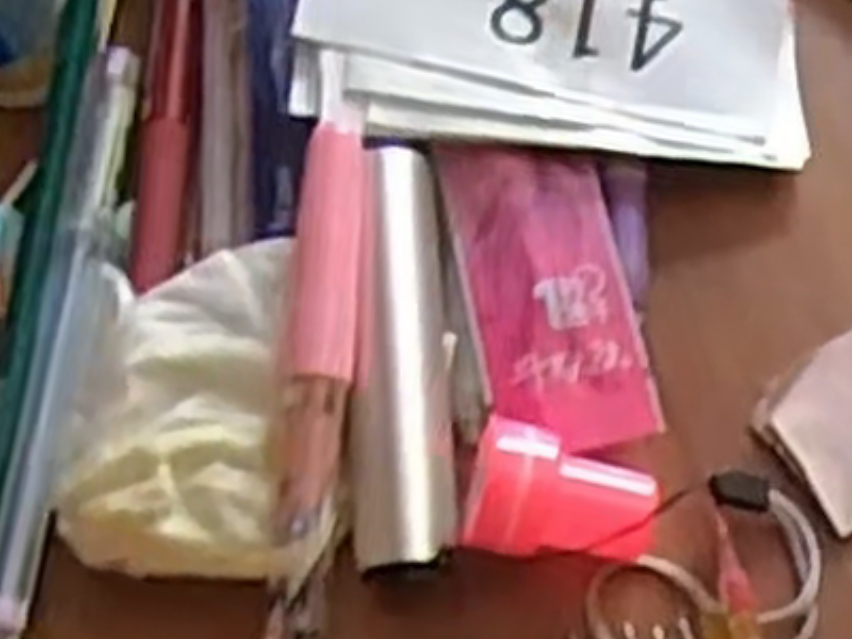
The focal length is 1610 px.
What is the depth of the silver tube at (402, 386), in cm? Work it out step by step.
Edges: (389, 144), (405, 569)
Actual span ≈ 9.0 cm
Span in the image = √((405 − 389)² + (569 − 144)²) = 425 px
Distance from the camera = focal length × actual span / span in the image = 1610 × 9.0 / 425 = 34.1 cm
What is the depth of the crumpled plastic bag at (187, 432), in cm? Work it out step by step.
Edges: (217, 251), (198, 580)
Actual span ≈ 6.9 cm
Span in the image = √((217 − 198)² + (580 − 251)²) = 330 px
Distance from the camera = focal length × actual span / span in the image = 1610 × 6.9 / 330 = 33.7 cm
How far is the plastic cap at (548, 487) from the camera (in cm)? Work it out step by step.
Edges: (464, 496), (661, 497)
Actual span ≈ 4.0 cm
Span in the image = √((661 − 464)² + (497 − 496)²) = 197 px
Distance from the camera = focal length × actual span / span in the image = 1610 × 4.0 / 197 = 32.7 cm
